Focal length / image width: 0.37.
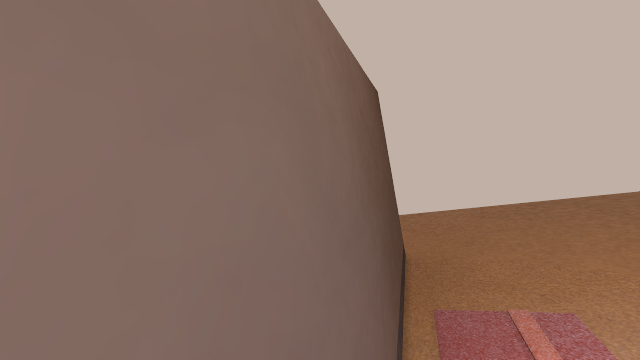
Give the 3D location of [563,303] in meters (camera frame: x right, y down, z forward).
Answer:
(1.240, 0.629, 1.288)

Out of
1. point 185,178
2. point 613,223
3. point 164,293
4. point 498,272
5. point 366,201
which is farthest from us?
point 613,223

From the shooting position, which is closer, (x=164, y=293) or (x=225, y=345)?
(x=164, y=293)

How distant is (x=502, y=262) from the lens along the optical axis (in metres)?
1.77

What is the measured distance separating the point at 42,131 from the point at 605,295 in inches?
81.27

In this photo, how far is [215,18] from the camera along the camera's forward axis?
283 mm

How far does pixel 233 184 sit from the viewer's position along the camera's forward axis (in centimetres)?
26.9

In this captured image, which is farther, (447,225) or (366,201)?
(447,225)

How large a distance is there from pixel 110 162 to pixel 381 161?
4.902 ft

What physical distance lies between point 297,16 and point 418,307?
5.139ft

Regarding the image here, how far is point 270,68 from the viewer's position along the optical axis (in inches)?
15.24

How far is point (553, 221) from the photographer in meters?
2.28

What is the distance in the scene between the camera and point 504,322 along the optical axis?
1.23 m

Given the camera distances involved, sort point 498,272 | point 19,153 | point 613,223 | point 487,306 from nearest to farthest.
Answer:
1. point 19,153
2. point 487,306
3. point 498,272
4. point 613,223

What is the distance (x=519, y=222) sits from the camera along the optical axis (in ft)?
7.88

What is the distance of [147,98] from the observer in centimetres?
19.3

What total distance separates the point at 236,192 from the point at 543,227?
2825mm

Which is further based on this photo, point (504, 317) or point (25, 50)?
point (504, 317)

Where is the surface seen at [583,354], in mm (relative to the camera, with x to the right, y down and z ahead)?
(1036, 686, 994)

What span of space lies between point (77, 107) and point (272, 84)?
266 millimetres

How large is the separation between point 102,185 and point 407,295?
1767mm

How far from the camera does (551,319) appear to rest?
1.19 m

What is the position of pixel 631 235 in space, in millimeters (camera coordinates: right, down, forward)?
(2212, 394, 1796)
